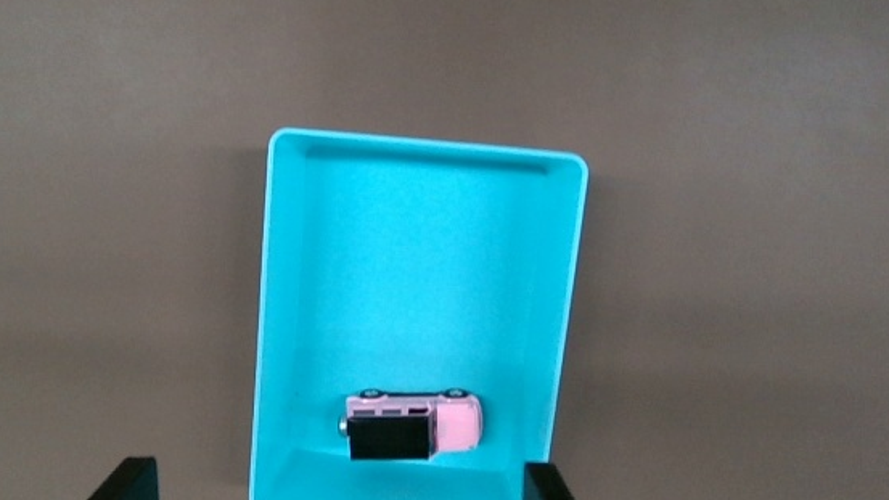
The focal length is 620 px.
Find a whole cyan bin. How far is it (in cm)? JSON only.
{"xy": [420, 258], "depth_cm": 57.5}
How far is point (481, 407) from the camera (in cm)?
56.4
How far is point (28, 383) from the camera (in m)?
0.62
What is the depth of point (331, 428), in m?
0.60
